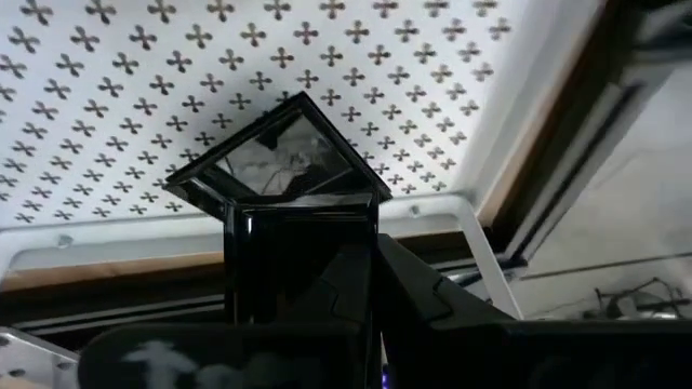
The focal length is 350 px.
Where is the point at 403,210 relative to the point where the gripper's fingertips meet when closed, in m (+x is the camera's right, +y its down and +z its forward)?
(0.021, -0.010, 0.076)

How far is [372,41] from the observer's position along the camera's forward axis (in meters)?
0.11

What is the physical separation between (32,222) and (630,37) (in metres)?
0.23

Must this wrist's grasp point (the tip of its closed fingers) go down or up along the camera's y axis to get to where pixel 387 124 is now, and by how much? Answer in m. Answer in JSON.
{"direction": "up", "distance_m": 0.046}

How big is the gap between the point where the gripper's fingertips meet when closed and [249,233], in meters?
0.04

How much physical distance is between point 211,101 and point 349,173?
5.5 centimetres

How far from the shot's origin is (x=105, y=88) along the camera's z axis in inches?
4.36

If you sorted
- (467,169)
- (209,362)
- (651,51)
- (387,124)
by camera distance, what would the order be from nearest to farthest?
(209,362) < (651,51) < (387,124) < (467,169)

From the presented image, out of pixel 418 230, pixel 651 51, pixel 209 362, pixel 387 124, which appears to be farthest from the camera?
pixel 418 230

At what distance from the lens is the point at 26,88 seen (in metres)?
0.11

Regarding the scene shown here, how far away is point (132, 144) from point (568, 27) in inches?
6.16

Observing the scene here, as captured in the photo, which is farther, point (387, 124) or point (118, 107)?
point (387, 124)

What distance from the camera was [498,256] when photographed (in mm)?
208

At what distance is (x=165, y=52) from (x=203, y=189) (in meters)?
0.05

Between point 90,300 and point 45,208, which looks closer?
point 45,208

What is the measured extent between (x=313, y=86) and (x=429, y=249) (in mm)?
129

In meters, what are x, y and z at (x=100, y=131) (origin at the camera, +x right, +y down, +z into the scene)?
(-0.086, -0.022, 0.123)

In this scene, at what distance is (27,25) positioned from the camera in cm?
9.4

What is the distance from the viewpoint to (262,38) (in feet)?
0.35

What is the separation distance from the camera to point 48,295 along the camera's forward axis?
0.20 meters

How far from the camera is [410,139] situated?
0.15 m

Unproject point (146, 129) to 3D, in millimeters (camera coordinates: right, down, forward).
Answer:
(-70, -23, 125)

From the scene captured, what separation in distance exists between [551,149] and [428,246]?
0.09 meters

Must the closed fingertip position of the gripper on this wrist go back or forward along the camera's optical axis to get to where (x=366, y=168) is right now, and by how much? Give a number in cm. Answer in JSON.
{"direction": "forward", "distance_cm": 2.4}

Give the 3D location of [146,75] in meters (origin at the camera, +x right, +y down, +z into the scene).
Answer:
(-0.062, -0.037, 0.110)

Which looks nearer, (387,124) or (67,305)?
(387,124)

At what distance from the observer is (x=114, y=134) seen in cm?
12.5
